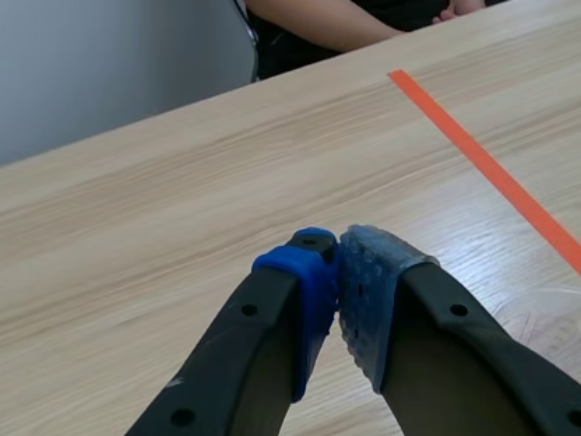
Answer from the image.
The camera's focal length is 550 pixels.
What's the z-distance of the spot at (523, 373) from the camera, in centimeters?
Answer: Roughly 7.2 cm.
What's the z-distance of the spot at (27, 146) from the camera, in centimeters?
Answer: Roughly 81.2 cm.
What's the z-distance of the spot at (215, 139) from the camera, in centimeters?
Answer: Roughly 57.5 cm.
What's the z-distance of the spot at (214, 424) from the camera, in centimeters?
Answer: Roughly 6.5 cm.
What's the z-distance of the spot at (261, 323) from the camera, in centimeters?
Answer: Roughly 8.5 cm.
